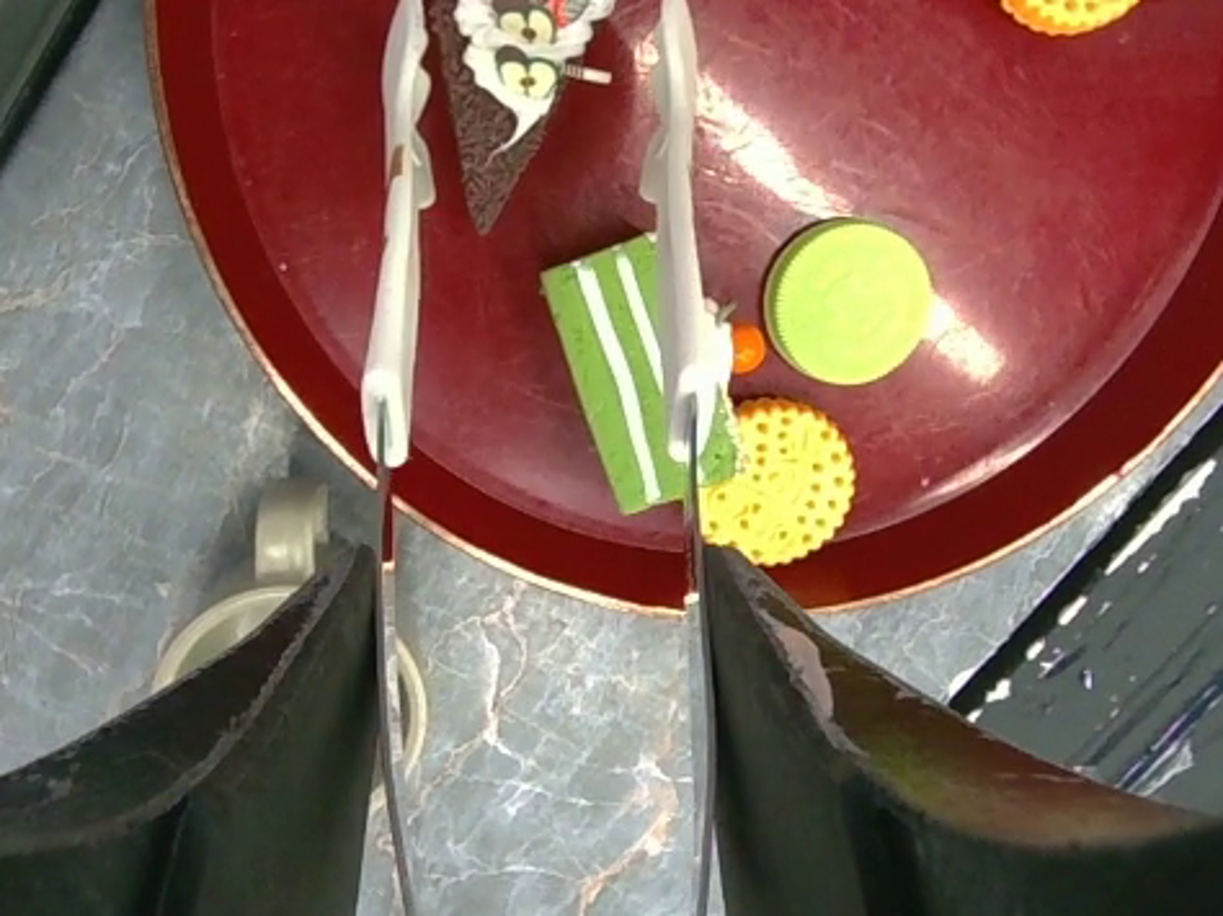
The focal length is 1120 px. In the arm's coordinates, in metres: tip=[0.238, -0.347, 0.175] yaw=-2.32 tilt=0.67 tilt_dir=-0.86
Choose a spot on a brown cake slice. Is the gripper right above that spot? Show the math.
Brown cake slice: pixel (494, 158)
Going straight down, the gripper lands at: (493, 372)
Gap right in the image ≈ 0.000 m
Gap up in the image ≈ 0.056 m
Image right, in the arm's axes = (cos(yaw), sin(yaw)) = (cos(-2.32), sin(-2.32)) = (-0.681, -0.732)
Image up, in the arm's axes = (-sin(yaw), cos(yaw)) = (0.732, -0.681)
Move = gap right * image right + gap up * image up = 0.000 * (-0.681, -0.732) + 0.056 * (0.732, -0.681) = (0.041, -0.038) m
New position = tip + move = (0.238, -0.347) + (0.041, -0.038) = (0.279, -0.385) m
Length of the move = sqrt(0.041^2 + (-0.038)^2) = 0.056 m
Lined up (within 0.02 m)? 0.056 >= 0.02, so no
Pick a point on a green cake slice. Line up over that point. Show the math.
Green cake slice: pixel (602, 287)
Going straight down, the gripper lands at: (493, 372)
Gap right in the image ≈ 0.026 m
Gap up in the image ≈ 0.025 m
Image right, in the arm's axes = (cos(yaw), sin(yaw)) = (cos(-2.32), sin(-2.32)) = (-0.681, -0.732)
Image up, in the arm's axes = (-sin(yaw), cos(yaw)) = (0.732, -0.681)
Move = gap right * image right + gap up * image up = 0.026 * (-0.681, -0.732) + 0.025 * (0.732, -0.681) = (0.001, -0.036) m
New position = tip + move = (0.238, -0.347) + (0.001, -0.036) = (0.239, -0.383) m
Length of the move = sqrt(0.001^2 + (-0.036)^2) = 0.036 m
Already lined up (within 0.02 m)? 0.036 >= 0.02, so no
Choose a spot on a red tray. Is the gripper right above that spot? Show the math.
Red tray: pixel (1095, 166)
Going straight down, the gripper lands at: (493, 372)
Gap right in the image ≈ 0.167 m
Gap up in the image ≈ 0.054 m
Image right, in the arm's axes = (cos(yaw), sin(yaw)) = (cos(-2.32), sin(-2.32)) = (-0.681, -0.732)
Image up, in the arm's axes = (-sin(yaw), cos(yaw)) = (0.732, -0.681)
Move = gap right * image right + gap up * image up = 0.167 * (-0.681, -0.732) + 0.054 * (0.732, -0.681) = (-0.074, -0.159) m
New position = tip + move = (0.238, -0.347) + (-0.074, -0.159) = (0.164, -0.506) m
Length of the move = sqrt((-0.074)^2 + (-0.159)^2) = 0.175 m
Lined up (within 0.02 m)? 0.175 >= 0.02, so no
